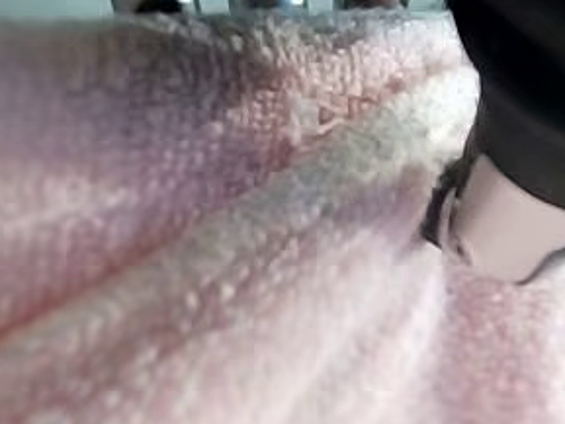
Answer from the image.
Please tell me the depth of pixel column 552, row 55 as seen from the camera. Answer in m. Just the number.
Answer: 0.060
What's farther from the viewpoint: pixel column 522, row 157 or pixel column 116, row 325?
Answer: pixel column 116, row 325
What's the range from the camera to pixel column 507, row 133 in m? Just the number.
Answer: 0.077
